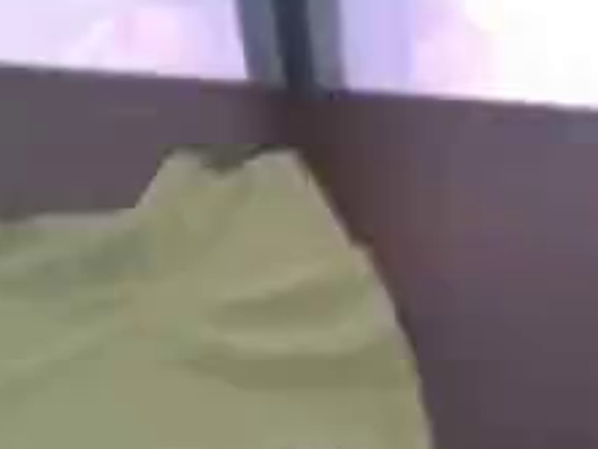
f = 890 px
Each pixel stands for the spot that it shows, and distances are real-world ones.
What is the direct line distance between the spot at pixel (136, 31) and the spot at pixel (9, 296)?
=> 0.305 meters
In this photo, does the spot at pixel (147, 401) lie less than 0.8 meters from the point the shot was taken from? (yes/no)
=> yes
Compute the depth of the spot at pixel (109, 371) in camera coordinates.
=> 0.467 meters
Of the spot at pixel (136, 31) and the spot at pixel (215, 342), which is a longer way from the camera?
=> the spot at pixel (136, 31)
